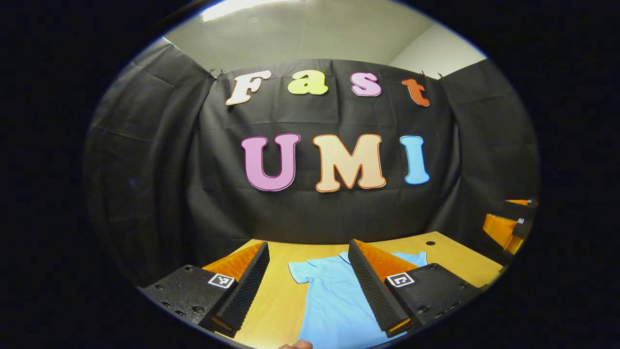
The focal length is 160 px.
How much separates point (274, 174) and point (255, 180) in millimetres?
107

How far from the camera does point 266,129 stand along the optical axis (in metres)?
0.758

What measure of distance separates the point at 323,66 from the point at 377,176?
0.882m

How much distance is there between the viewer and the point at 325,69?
775 millimetres

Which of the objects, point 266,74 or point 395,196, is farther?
point 266,74

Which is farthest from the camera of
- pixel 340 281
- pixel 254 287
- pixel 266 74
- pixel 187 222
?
pixel 266 74

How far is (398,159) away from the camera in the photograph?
0.694m

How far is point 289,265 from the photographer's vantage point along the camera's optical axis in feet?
1.718

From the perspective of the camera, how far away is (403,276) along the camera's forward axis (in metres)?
0.061

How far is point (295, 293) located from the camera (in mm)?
353

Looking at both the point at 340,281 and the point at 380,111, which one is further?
the point at 380,111

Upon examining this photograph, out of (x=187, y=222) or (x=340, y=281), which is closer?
(x=340, y=281)

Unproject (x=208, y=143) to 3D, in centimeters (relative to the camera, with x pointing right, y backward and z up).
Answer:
(-60.5, -75.6, 23.5)

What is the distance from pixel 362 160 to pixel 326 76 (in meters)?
0.639

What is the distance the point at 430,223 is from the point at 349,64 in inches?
50.00

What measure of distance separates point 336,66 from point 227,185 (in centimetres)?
108.9

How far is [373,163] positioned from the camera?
702 millimetres

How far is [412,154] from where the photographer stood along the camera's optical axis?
68.4 centimetres

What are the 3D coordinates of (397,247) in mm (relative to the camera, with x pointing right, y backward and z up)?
(413, -576, -374)

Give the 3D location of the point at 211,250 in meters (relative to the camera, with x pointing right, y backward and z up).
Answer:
(-0.592, -0.700, -0.499)

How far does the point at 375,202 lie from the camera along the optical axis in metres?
0.694

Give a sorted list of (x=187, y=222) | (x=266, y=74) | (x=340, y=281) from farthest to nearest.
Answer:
(x=266, y=74) > (x=187, y=222) > (x=340, y=281)

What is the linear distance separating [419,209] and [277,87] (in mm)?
1151
